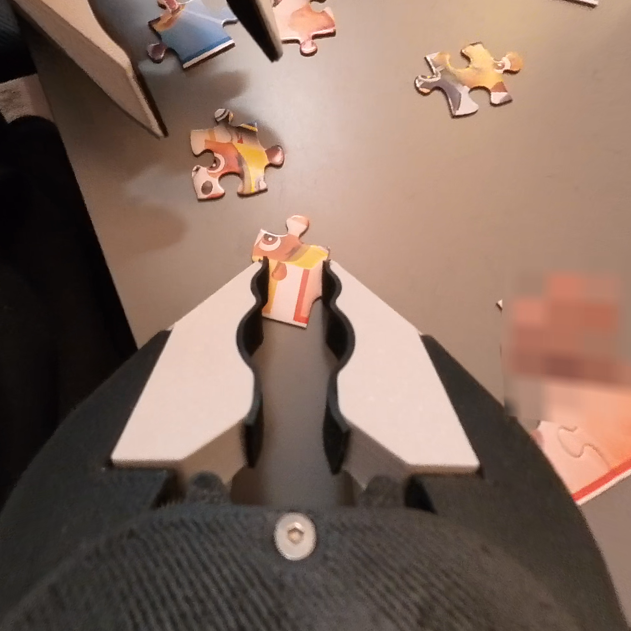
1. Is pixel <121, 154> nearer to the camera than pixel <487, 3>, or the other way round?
pixel <121, 154>
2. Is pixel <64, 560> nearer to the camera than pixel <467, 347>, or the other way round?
pixel <64, 560>
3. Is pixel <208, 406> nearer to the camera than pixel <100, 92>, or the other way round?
pixel <208, 406>
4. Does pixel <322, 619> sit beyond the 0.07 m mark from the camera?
No.
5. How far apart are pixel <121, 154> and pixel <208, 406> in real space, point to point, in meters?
0.151
